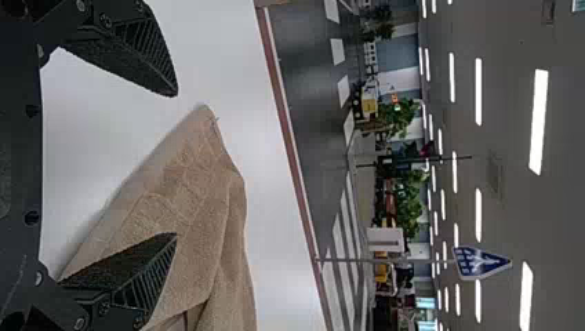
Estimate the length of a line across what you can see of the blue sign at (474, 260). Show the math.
True size: about 47.5 cm
Opposite edges: (456, 264), (502, 256)
Apparent size = sqrt((502 - 456)^2 + (264 - 256)^2) = 47 px
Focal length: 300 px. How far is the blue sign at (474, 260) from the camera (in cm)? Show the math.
Depth = focal length * true size / apparent size = 300 * 47.5 / 47 = 303.2 cm
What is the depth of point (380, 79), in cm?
1061.8
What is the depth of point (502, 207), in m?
5.013
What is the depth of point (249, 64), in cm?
51.1
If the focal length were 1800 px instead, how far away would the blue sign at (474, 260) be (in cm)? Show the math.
Depth = focal length * true size / apparent size = 1800 * 47.5 / 47 = 1819.1 cm
